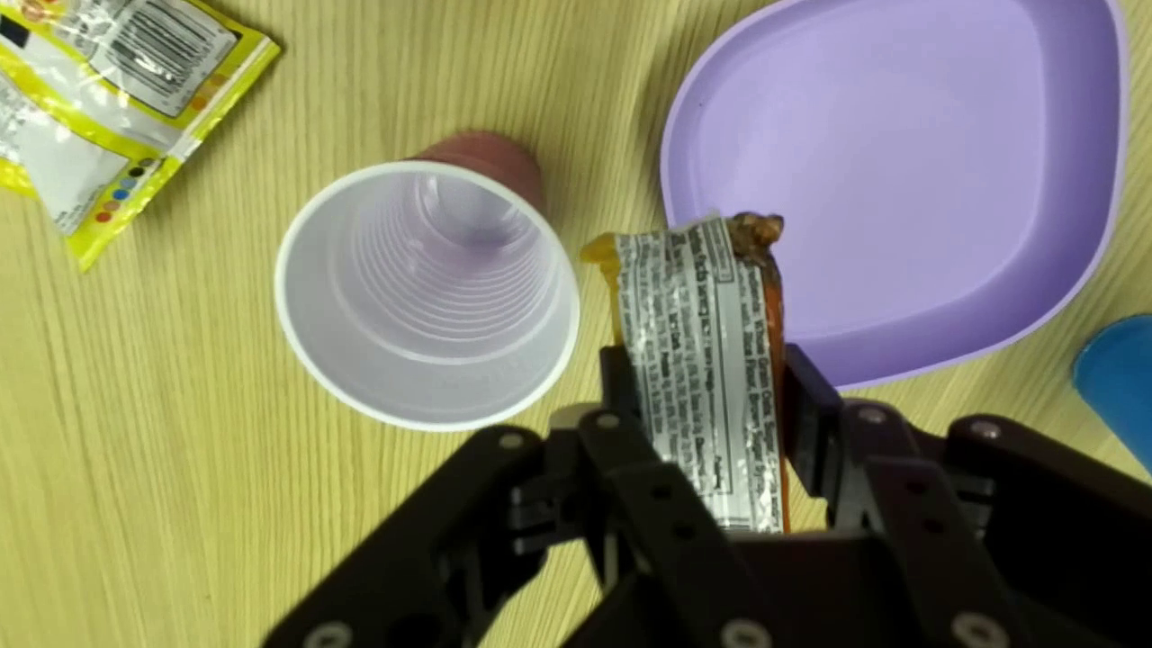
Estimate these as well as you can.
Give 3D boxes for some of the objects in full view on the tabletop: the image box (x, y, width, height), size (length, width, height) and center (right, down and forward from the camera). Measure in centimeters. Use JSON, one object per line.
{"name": "clear plastic cup", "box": [275, 133, 304, 299], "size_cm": [8.9, 8.8, 11.8], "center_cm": [-4.5, -3.2, 25.3]}

